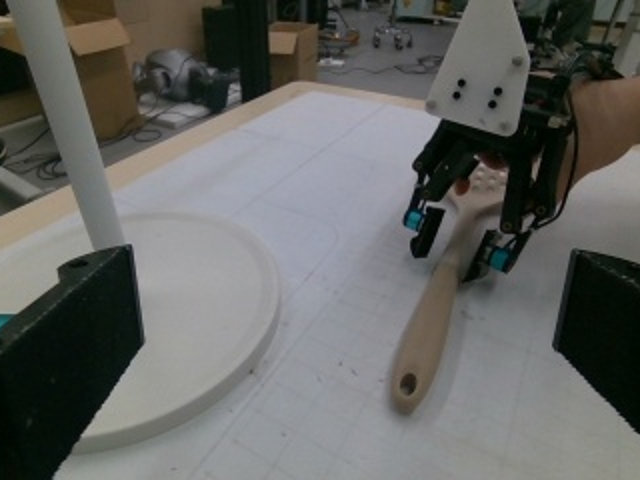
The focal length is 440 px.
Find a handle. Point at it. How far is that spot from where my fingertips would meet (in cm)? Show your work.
Where the fingertips would meet: at (341, 268), depth: about 11.4 cm
Handle: at (427, 333), depth: about 25.6 cm
Ahead = object depth - fingertip depth = 25.6 - 11.4 = 14.2 cm
Right of the fingertips: about 6.3 cm
Down from the fingertips: about 4.7 cm
Straight-line distance = sqrt(ahead^2 + right^2 + down^2) = sqrt(14.2^2 + 6.3^2 + 4.7^2) = 16.2 cm
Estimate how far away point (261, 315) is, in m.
0.277
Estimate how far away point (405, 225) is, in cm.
33.1
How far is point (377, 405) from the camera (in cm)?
23.6
